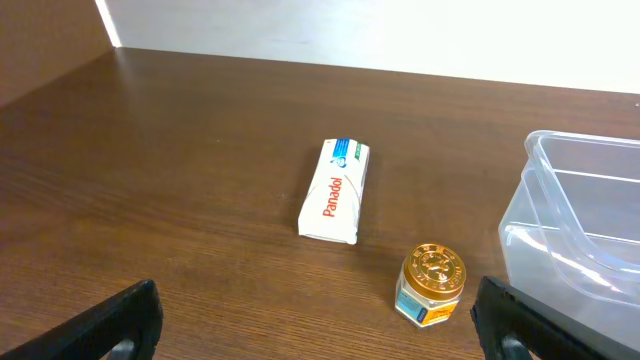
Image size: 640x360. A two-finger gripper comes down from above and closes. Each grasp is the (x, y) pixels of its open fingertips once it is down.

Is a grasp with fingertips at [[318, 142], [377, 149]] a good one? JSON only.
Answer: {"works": false, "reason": "misses"}

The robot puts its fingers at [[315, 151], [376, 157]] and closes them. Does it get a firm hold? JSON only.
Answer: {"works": false, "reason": "off_balance"}

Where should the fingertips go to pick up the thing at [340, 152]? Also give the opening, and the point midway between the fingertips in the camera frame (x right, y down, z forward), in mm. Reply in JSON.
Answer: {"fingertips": [[303, 188], [372, 198]], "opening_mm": 71, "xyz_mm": [17, 13, 328]}

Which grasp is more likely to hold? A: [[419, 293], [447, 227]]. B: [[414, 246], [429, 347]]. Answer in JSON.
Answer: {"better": "B", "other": "finger_hits_object"}

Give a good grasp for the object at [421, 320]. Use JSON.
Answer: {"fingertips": [[385, 270], [469, 313]]}

